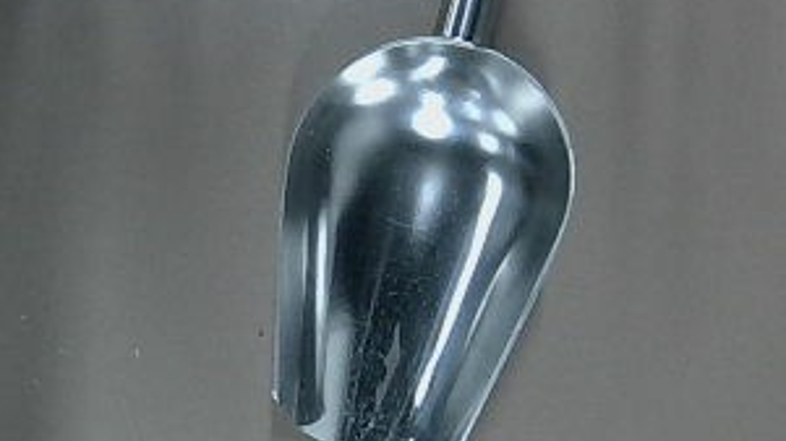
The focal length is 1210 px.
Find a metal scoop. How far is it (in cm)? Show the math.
Position in the image: (434, 165)
Edges: (316, 97), (558, 117)
Span in pixels = sqrt((558 - 316)^2 + (117 - 97)^2) = 243 px
True span: about 8.2 cm
Depth = focal length * true span / span in pixels = 1210 * 8.2 / 243 = 40.8 cm
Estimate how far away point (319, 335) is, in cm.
42.9
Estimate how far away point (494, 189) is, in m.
0.420
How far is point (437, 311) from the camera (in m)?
0.427
